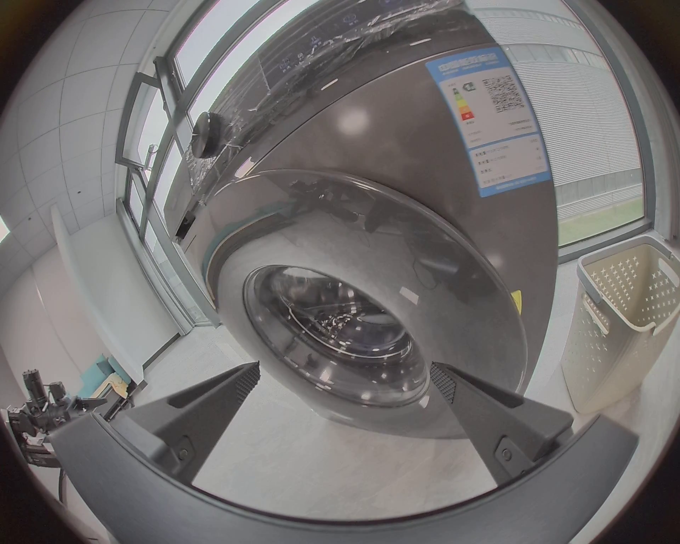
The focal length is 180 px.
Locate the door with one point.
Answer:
(333, 319)

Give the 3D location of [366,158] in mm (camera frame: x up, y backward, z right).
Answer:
(90, -132, 21)

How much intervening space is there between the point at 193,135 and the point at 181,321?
12.470ft

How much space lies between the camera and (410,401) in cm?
28.6

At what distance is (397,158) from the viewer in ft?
0.407

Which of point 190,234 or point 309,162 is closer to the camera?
point 309,162

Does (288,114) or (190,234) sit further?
(190,234)

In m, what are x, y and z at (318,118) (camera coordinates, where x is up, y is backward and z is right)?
(0.128, -0.125, -0.019)

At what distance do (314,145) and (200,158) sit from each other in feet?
0.570

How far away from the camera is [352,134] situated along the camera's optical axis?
0.410 ft

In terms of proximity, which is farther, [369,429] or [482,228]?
[369,429]

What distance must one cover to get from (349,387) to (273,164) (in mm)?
417

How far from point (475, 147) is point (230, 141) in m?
0.230

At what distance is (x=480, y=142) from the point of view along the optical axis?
0.307 ft

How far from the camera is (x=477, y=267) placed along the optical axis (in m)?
0.138

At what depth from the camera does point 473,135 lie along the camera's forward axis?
0.093 meters

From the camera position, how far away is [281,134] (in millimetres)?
141

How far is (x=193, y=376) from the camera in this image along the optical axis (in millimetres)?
1248

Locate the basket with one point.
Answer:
(627, 311)
